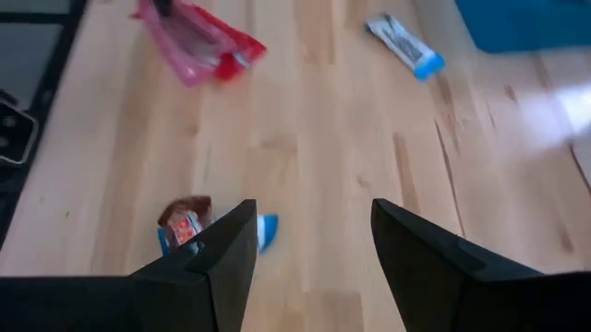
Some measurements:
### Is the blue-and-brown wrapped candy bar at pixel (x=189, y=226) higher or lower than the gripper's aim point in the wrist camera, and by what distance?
down 5.6 centimeters

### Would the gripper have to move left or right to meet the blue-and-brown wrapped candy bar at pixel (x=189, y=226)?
left

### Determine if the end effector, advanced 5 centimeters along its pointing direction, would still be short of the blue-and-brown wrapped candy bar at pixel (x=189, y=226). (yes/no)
yes

